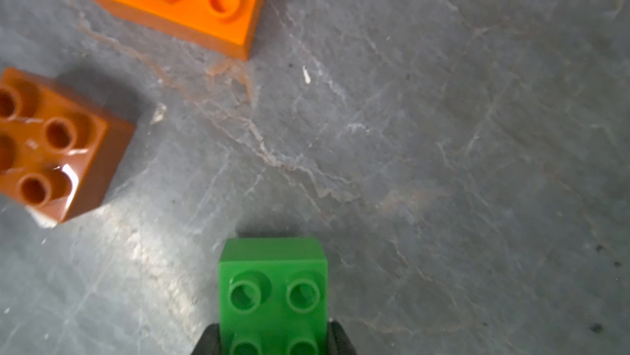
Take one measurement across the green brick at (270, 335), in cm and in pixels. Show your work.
Real span ≈ 2.9 cm
Edges: (221, 336), (326, 335)
Span in pixels = √((326 − 221)² + (336 − 335)²) = 105 px
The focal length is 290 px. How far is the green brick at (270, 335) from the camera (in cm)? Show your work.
Depth = focal length × real span / span in pixels = 290 × 2.9 / 105 = 8.0 cm
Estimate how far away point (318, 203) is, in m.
0.107
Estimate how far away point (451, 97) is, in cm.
10.4
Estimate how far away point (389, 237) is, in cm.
10.9
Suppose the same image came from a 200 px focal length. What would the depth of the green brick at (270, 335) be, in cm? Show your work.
Depth = focal length × real span / span in pixels = 200 × 2.9 / 105 = 5.5 cm
